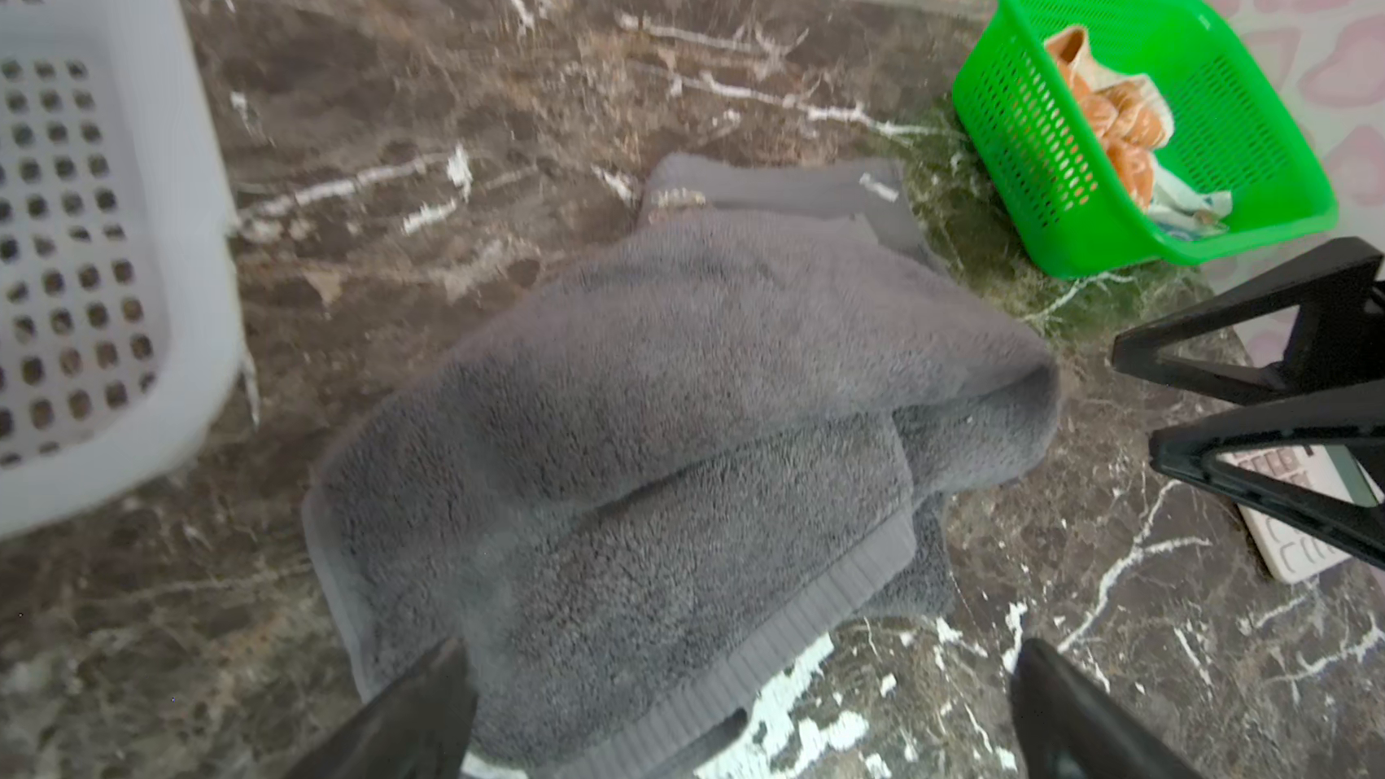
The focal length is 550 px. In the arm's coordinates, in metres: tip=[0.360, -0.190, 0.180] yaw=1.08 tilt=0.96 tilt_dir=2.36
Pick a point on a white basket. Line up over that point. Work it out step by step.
White basket: at (109, 319)
Spot straight below the gripper: (596, 650)
Gap right in the picture ≈ -0.191 m
Gap up in the picture ≈ 0.110 m
Picture right, in the arm's axes = (cos(yaw), sin(yaw)) = (cos(1.08), sin(1.08)) = (0.471, 0.882)
Picture up, in the arm's axes = (-sin(yaw), cos(yaw)) = (-0.882, 0.471)
Move = gap right × picture right + gap up × picture up = -0.191 × (0.471, 0.882) + 0.110 × (-0.882, 0.471) = (-0.187, -0.117) m
New position = tip + move = (0.360, -0.190) + (-0.187, -0.117) = (0.173, -0.307) m
Length of the move = √((-0.187)² + (-0.117)²) = 0.221 m
Already lined up (within 0.02 m)? 0.221 ≥ 0.02, so no
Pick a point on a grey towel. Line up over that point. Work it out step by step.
Grey towel: at (635, 495)
Spot straight below the gripper: (596, 650)
Gap right in the picture ≈ 0.007 m
Gap up in the picture ≈ 0.050 m
Picture right, in the arm's axes = (cos(yaw), sin(yaw)) = (cos(1.08), sin(1.08)) = (0.471, 0.882)
Picture up, in the arm's axes = (-sin(yaw), cos(yaw)) = (-0.882, 0.471)
Move = gap right × picture right + gap up × picture up = 0.007 × (0.471, 0.882) + 0.050 × (-0.882, 0.471) = (-0.041, 0.030) m
New position = tip + move = (0.360, -0.190) + (-0.041, 0.030) = (0.319, -0.160) m
Length of the move = √((-0.041)² + 0.030²) = 0.051 m
Already lined up (within 0.02 m)? 0.051 ≥ 0.02, so no
